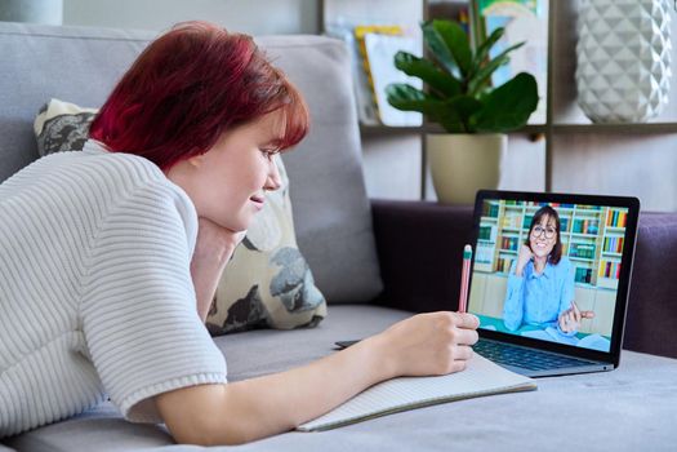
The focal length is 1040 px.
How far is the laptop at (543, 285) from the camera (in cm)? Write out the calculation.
Edges: (553, 193), (553, 375)
Actual size: about 25.8 cm
Size in the image = 375 - 193 = 182 px
Distance = focal length * actual size / size in the image = 1040 * 25.8 / 182 = 147.4 cm
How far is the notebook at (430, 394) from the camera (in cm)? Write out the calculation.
Edges: (296, 429), (536, 382)
Actual size: about 27.6 cm
Size in the image = sqrt((536 - 296)^2 + (429 - 382)^2) = 245 px
Distance = focal length * actual size / size in the image = 1040 * 27.6 / 245 = 117.2 cm
